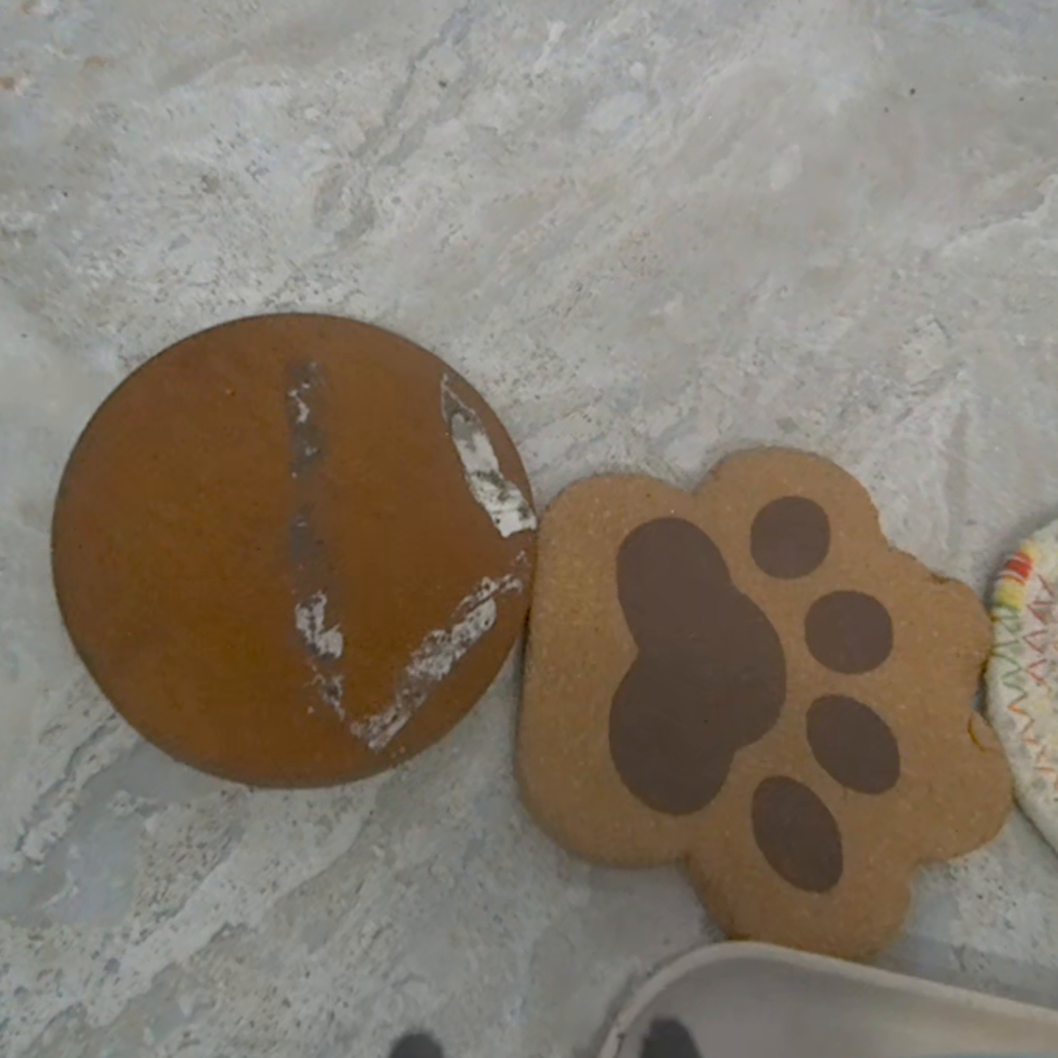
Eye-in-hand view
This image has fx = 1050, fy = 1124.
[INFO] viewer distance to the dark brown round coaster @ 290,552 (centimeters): 24
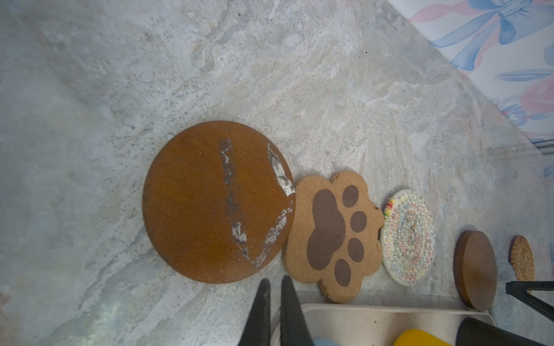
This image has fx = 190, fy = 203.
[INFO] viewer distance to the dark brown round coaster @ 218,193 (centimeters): 13
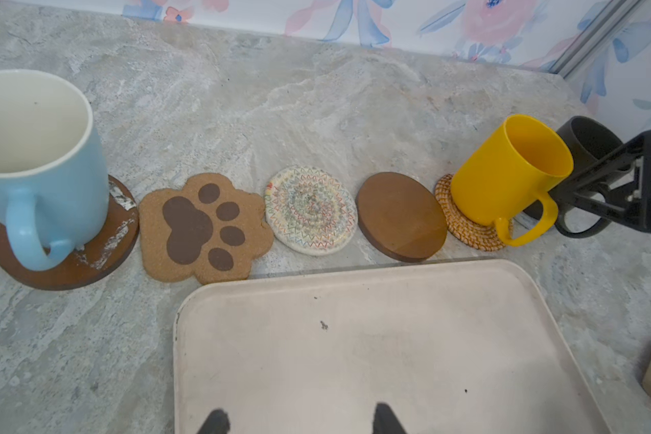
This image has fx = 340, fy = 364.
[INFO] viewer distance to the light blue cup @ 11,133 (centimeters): 24
